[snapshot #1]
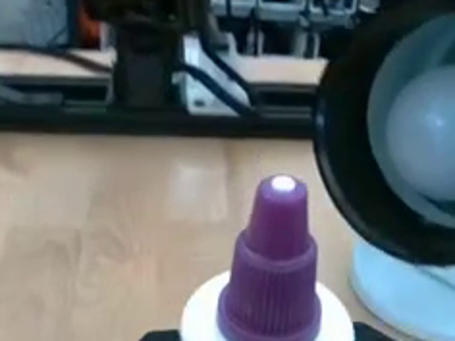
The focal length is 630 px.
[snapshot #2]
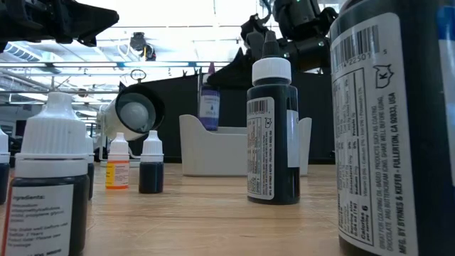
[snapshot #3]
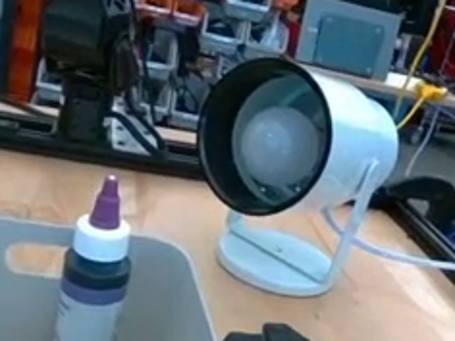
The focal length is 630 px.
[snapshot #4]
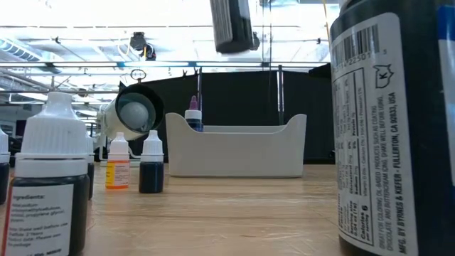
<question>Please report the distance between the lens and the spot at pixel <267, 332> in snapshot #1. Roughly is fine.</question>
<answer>0.09m</answer>
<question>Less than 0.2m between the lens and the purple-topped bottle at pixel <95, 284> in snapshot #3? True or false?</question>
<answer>False</answer>
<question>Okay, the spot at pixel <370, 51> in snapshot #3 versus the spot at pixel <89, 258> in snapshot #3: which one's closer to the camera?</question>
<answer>The spot at pixel <89, 258> in snapshot #3</answer>
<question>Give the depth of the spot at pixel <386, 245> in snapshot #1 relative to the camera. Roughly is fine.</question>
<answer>0.27m</answer>
